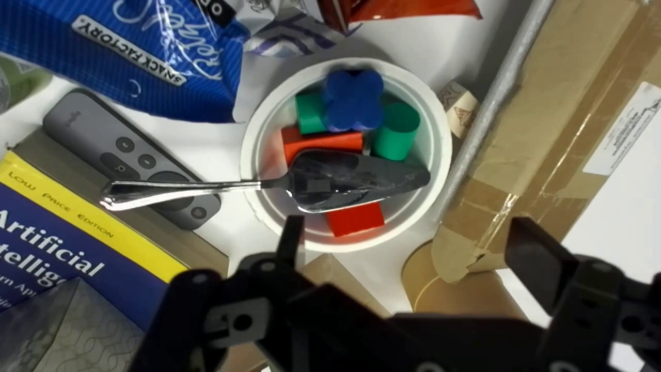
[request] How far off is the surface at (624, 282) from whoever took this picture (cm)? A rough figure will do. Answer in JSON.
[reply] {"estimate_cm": 11}
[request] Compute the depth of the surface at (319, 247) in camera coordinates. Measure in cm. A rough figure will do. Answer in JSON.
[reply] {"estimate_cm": 32}
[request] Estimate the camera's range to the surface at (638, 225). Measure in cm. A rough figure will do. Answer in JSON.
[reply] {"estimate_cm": 45}
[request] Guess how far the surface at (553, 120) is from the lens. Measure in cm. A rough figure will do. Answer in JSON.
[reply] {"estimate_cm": 26}
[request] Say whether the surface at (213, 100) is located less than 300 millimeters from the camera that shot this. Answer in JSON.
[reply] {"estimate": true}
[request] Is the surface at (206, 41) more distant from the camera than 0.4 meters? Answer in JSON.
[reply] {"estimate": false}
